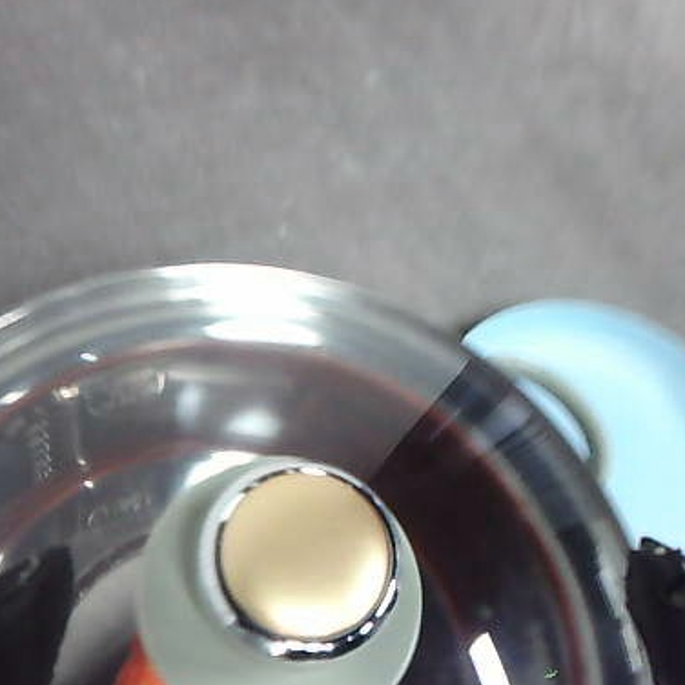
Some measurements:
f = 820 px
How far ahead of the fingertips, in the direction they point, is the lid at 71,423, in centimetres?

Roughly 13.3 cm.

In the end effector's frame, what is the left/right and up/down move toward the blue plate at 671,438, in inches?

In the gripper frame, pointing the fingers straight at the blue plate at 671,438 calls for a shift of 7.3 in right and 4.7 in down.

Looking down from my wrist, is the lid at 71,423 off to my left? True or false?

True.

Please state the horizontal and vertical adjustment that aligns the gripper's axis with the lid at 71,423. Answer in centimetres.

In the tool frame, pointing the fingers straight at the lid at 71,423 calls for a shift of 9.1 cm left and 2.9 cm down.

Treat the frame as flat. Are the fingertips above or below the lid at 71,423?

The fingertips appear below the lid at 71,423 in the frame.

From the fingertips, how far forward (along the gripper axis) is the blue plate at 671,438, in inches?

13.2 in or so.

